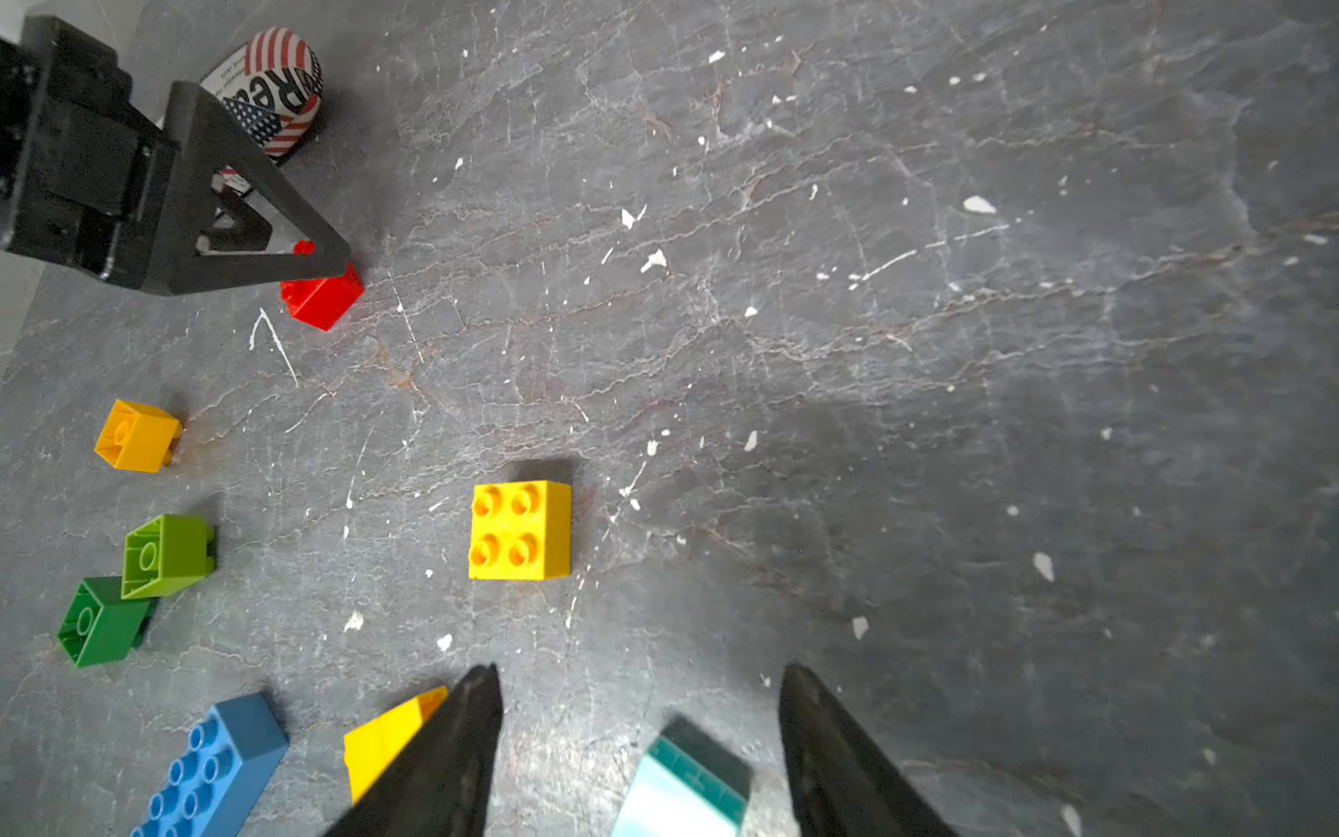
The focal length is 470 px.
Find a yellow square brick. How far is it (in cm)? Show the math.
Pixel: (520, 531)
Endpoints: (472, 530), (571, 531)
Span in pixels = sqrt((571 - 472)^2 + (531 - 530)^2) = 99 px
Real span: about 3.6 cm
Distance from the camera = focal length * real span / span in pixels = 470 * 3.6 / 99 = 17.1 cm
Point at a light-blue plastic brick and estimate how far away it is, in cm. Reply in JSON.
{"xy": [681, 787], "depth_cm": 13.7}
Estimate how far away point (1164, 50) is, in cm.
14.4
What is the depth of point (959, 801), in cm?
12.4
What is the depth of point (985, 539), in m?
0.13
